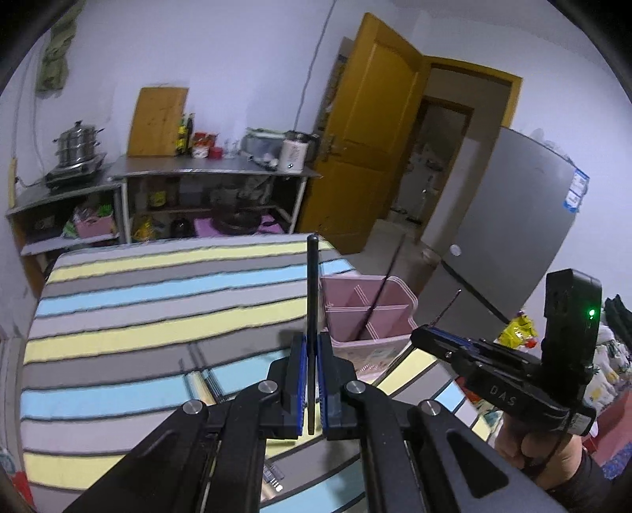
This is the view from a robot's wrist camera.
What distance is point <407, 317> from the camera at? 1.1 feet
Straight-line distance, point <376, 139> to point <409, 258>? 4.8 feet
Find how much deeper point <409, 258> is than point <394, 396> in this image. 7.3 feet
Work out how far point <376, 139> is from the camera's viewpoint. 5.0 feet
Please identify which of point <375, 154> and point <269, 287> is nearest the camera. Point <269, 287>
